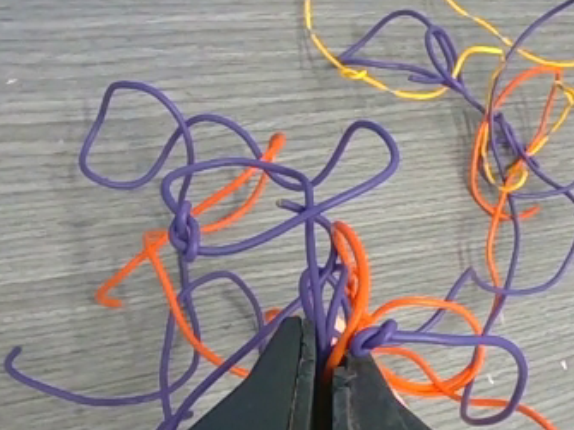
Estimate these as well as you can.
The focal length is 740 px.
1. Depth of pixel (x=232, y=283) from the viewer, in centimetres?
Pixel (x=232, y=283) sits about 23.1 centimetres away.
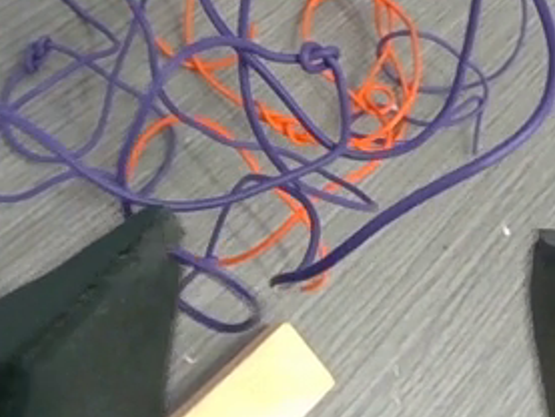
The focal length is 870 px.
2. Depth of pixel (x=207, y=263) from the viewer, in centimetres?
Pixel (x=207, y=263) sits about 27.1 centimetres away.
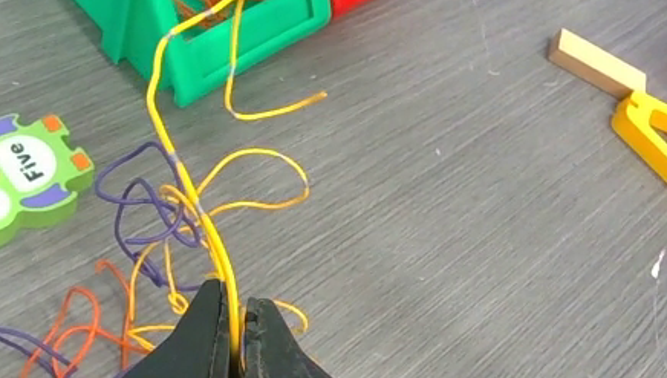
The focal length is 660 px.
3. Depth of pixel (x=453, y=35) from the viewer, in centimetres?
Pixel (x=453, y=35) sits about 49.2 centimetres away.
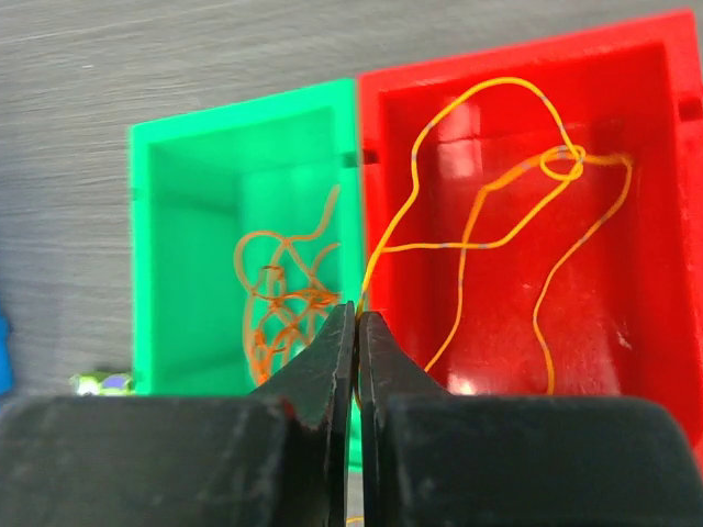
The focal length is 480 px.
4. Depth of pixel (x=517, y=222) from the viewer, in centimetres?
Pixel (x=517, y=222) sits about 24.4 centimetres away.
